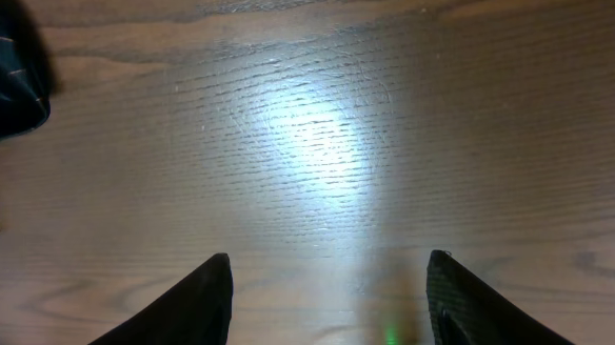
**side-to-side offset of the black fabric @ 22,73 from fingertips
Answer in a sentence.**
The lateral offset of the black fabric @ 22,73 from the gripper fingertips is 16.1 cm left.

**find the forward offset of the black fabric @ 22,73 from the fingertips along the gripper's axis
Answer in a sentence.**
The approach depth from the fingertips to the black fabric @ 22,73 is about 10.6 cm.

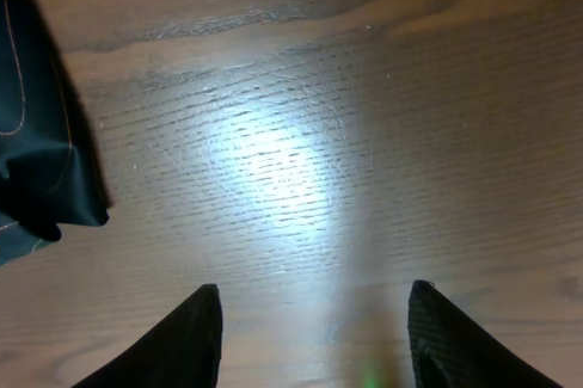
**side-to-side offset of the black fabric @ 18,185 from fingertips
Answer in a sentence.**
The lateral offset of the black fabric @ 18,185 from the gripper fingertips is 15.2 cm left.

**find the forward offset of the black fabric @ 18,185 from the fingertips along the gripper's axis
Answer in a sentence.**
The approach depth from the fingertips to the black fabric @ 18,185 is about 10.3 cm.

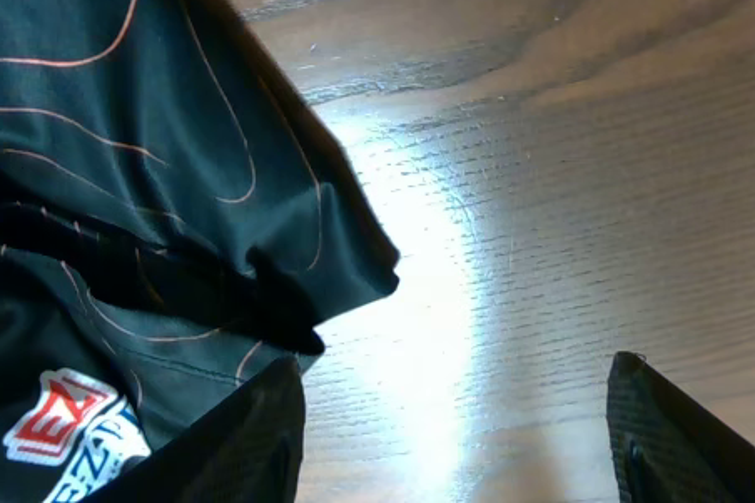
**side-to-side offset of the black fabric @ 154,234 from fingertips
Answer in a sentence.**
The lateral offset of the black fabric @ 154,234 from the gripper fingertips is 10.5 cm left.

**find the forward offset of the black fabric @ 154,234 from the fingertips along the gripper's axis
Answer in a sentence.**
The approach depth from the fingertips to the black fabric @ 154,234 is about 9.4 cm.

